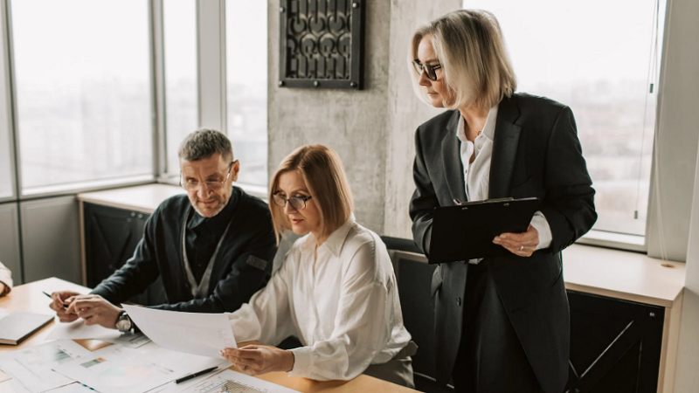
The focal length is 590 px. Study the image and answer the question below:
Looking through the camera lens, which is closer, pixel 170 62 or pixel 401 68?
pixel 401 68

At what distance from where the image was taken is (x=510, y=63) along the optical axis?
5.42ft

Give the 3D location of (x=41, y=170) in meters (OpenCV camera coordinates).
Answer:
(-2.02, -0.17, 3.83)

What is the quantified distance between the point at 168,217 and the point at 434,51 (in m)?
1.25

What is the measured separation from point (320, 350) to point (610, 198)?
1.80 metres

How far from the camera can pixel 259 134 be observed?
12.9 ft

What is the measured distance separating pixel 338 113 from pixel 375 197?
494mm

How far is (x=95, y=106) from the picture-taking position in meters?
4.12

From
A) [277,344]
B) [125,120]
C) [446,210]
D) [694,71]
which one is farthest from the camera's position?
[125,120]

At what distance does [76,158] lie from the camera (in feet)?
13.3

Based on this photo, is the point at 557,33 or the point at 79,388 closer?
the point at 79,388

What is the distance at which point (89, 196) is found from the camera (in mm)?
3939

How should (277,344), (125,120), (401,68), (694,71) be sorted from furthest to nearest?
(125,120)
(401,68)
(694,71)
(277,344)

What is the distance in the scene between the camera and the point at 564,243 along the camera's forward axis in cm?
158

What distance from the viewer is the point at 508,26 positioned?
9.23 ft

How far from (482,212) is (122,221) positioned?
2.96m

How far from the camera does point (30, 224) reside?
3.71 meters

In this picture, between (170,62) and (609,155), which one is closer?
(609,155)

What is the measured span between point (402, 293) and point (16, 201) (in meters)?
2.55

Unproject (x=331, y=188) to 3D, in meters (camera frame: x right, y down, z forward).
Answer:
(-0.06, -0.03, 1.85)

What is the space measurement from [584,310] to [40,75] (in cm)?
344

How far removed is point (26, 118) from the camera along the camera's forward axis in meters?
3.68

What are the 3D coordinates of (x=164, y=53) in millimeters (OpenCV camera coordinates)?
(-1378, -1065, 4363)
